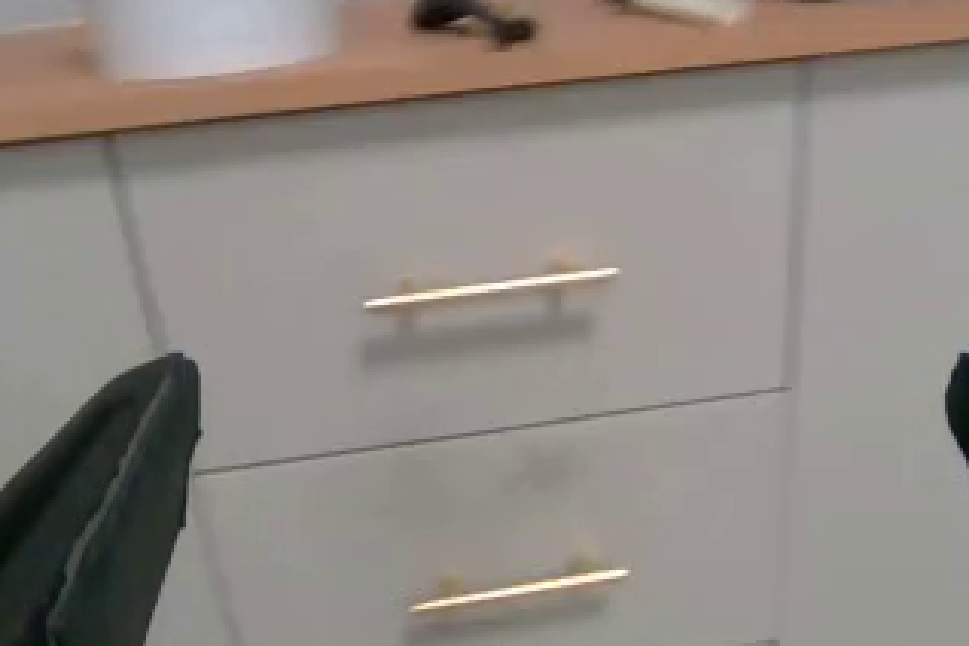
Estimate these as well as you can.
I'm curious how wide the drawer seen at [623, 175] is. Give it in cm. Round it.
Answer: 22 centimeters
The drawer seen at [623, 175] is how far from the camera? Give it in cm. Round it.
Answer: 63 centimeters
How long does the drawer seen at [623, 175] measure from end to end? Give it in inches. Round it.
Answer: 16 inches
